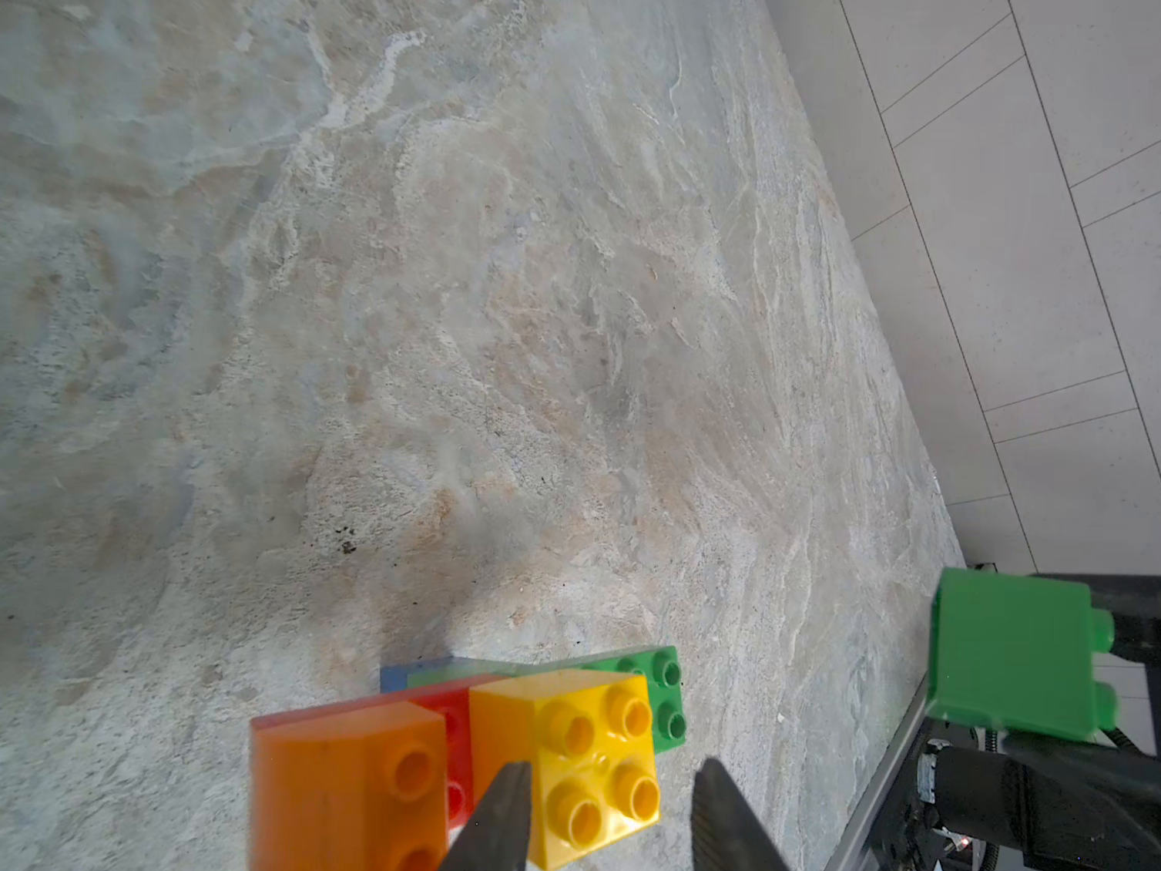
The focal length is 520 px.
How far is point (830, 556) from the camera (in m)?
0.430
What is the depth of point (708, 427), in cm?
36.4
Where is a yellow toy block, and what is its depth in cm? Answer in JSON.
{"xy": [565, 721], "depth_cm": 10.9}
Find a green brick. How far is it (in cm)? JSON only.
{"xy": [1017, 630], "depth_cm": 12.0}
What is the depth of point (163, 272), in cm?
19.0
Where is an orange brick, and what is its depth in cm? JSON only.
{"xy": [350, 817], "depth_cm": 9.3}
